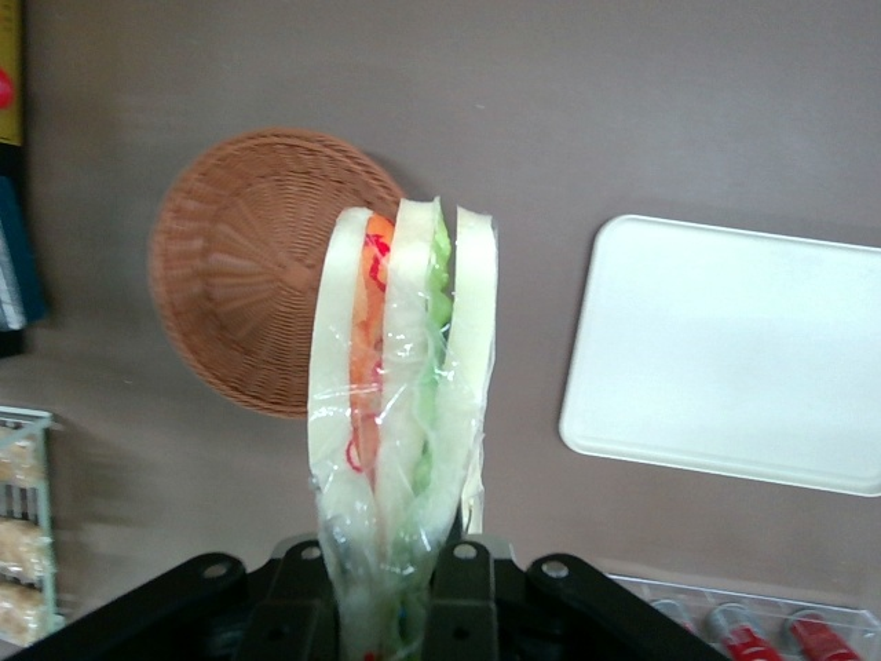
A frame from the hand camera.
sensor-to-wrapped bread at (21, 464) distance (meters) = 0.630
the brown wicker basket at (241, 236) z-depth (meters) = 0.578
